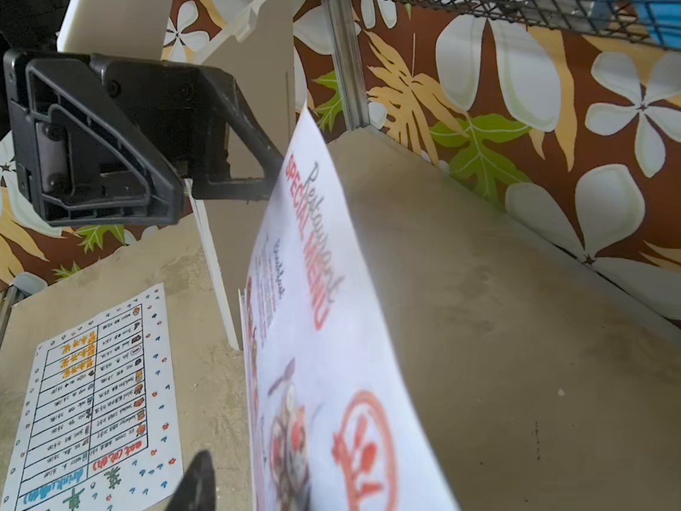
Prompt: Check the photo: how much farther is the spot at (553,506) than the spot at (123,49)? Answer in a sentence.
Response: Relative to the spot at (123,49), the spot at (553,506) is further back by 6.0 inches.

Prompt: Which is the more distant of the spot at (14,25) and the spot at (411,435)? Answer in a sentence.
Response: Comparing how far the spot at (14,25) and the spot at (411,435) are from the camera, the farther is the spot at (14,25).

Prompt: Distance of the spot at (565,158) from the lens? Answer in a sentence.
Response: The z-distance from the camera to the spot at (565,158) is 17.4 inches.

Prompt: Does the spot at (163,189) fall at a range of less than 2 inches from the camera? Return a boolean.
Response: False

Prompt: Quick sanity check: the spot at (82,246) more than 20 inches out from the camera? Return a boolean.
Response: True

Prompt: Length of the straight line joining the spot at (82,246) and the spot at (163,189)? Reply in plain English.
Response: Straight-line distance, the spot at (82,246) to the spot at (163,189): 27.5 inches.

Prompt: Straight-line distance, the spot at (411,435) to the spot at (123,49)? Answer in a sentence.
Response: Going straight from the spot at (411,435) to the spot at (123,49) covers 7.6 inches.

